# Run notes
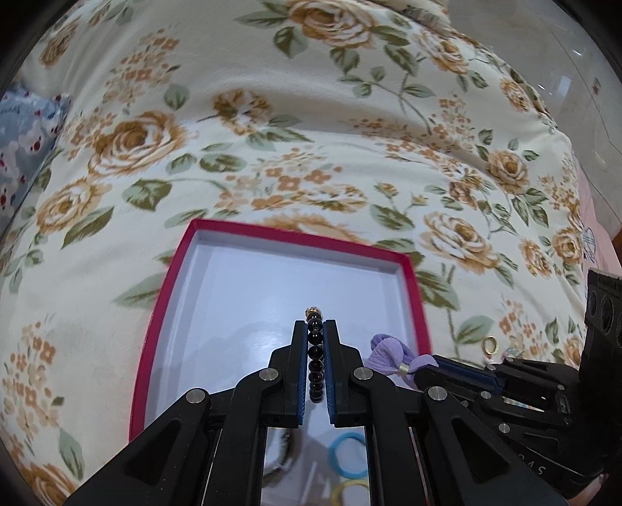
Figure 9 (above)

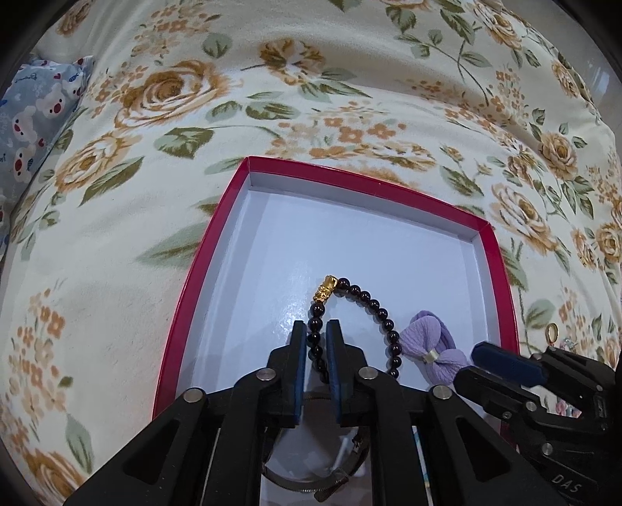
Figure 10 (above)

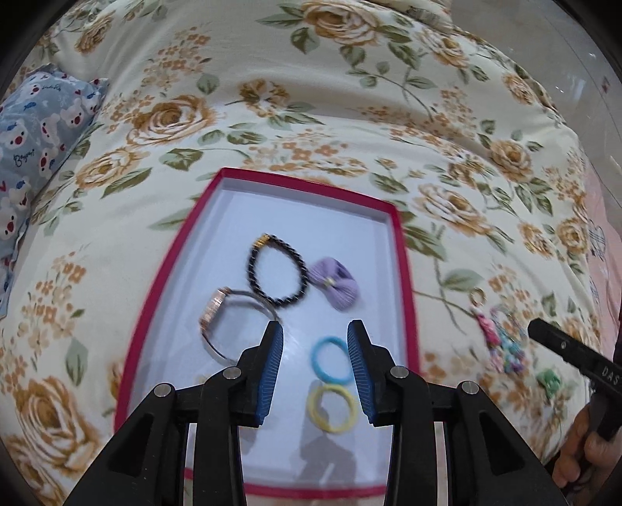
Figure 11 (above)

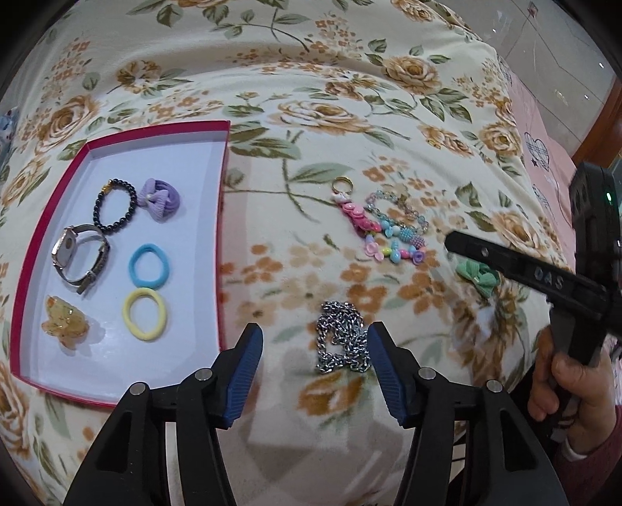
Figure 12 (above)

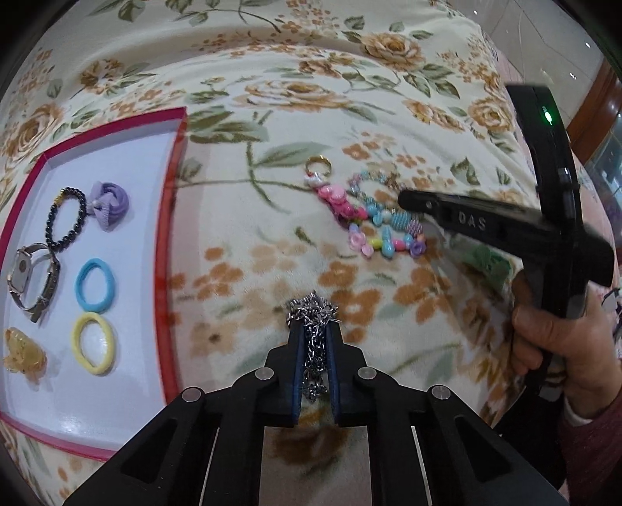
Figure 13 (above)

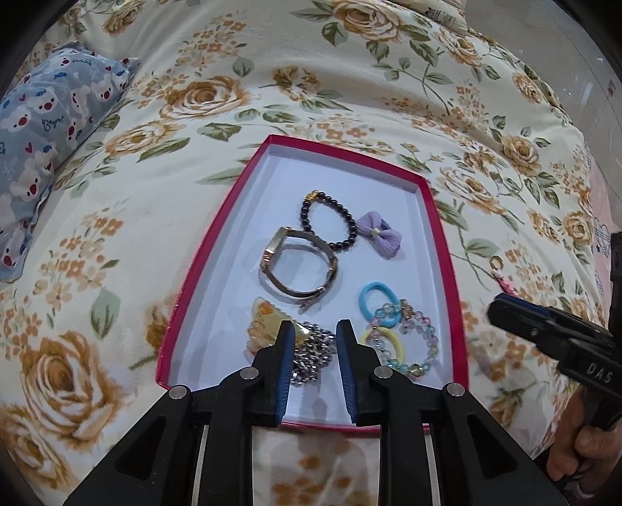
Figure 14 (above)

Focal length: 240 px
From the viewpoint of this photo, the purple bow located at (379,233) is 0.222 meters away.
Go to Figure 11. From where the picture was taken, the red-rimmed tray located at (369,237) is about 0.264 meters away.
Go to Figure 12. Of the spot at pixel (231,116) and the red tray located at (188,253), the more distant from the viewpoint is the spot at pixel (231,116).
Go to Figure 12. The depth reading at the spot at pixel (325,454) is 0.109 meters.
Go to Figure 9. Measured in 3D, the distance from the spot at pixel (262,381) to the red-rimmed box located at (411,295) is 0.175 meters.
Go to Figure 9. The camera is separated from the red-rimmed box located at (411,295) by 0.211 meters.
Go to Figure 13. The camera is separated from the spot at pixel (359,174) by 0.208 meters.
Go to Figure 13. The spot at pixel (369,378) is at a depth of 0.074 meters.
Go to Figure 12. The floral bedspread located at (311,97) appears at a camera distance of 0.347 meters.
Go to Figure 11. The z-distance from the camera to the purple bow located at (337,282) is 0.205 meters.
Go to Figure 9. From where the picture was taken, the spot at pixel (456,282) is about 0.263 meters away.
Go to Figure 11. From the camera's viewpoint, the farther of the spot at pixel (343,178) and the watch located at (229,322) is the spot at pixel (343,178).
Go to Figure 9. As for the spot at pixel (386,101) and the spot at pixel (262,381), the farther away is the spot at pixel (386,101).
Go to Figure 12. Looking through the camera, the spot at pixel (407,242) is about 0.216 meters away.
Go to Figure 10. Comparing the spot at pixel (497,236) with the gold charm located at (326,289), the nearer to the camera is the gold charm located at (326,289).
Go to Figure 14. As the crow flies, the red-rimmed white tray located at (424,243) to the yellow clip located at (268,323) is 0.192 meters.
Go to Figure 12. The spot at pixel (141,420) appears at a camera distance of 0.047 meters.
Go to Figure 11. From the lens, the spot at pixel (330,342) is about 0.188 meters away.
